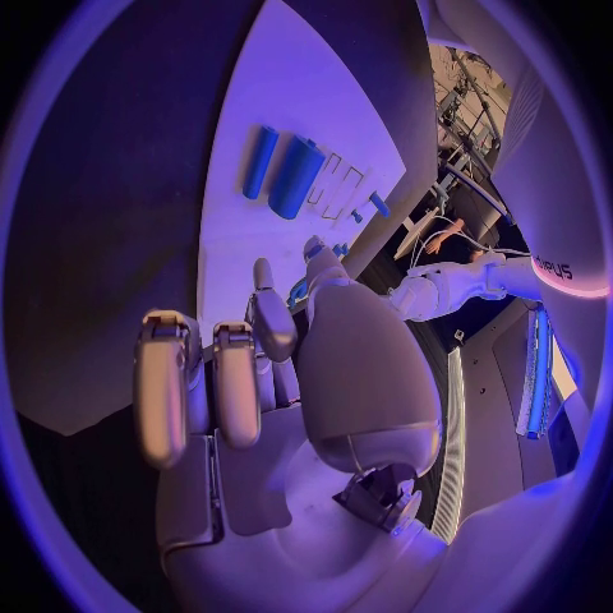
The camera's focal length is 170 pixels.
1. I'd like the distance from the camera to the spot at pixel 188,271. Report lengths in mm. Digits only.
161
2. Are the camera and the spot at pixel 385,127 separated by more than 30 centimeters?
no
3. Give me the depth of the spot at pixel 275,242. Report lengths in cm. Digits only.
22.3
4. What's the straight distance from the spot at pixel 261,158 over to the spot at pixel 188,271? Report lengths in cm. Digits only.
12.1
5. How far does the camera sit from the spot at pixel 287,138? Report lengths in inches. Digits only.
4.8
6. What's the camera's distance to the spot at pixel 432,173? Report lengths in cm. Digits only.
41.7
